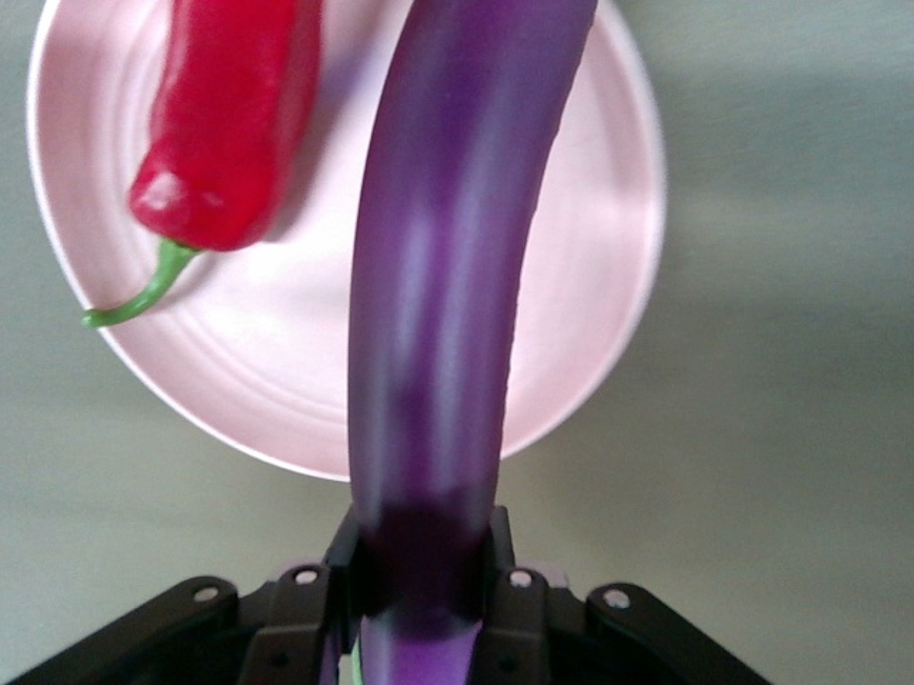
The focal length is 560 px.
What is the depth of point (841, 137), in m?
0.173
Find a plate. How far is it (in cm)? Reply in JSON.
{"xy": [243, 348], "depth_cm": 21.8}
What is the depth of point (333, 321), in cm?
21.1
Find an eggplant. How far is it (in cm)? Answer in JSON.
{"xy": [480, 74], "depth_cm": 9.4}
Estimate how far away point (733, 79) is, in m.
0.169
